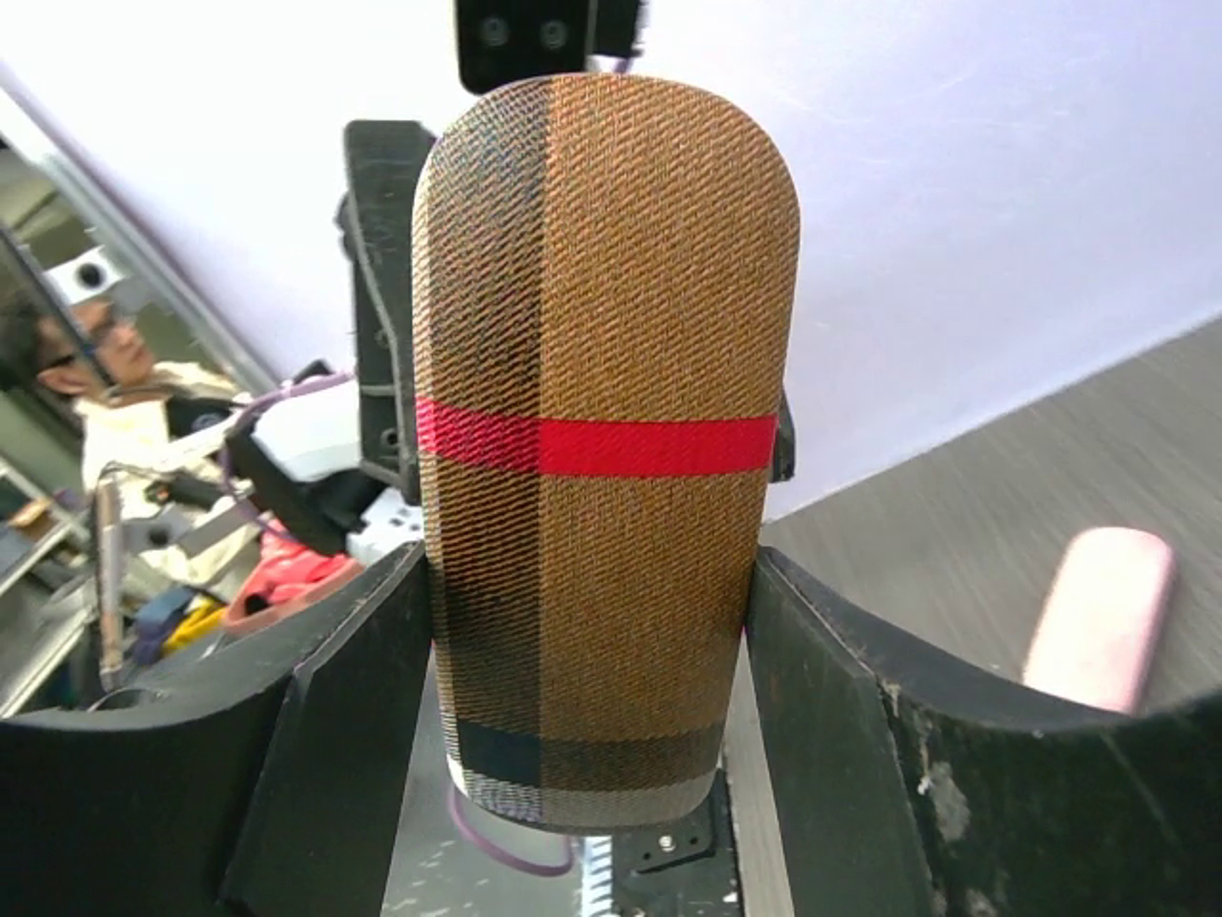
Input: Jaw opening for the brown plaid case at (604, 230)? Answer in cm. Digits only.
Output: 5.8
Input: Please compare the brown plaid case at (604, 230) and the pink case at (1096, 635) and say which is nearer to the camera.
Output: brown plaid case
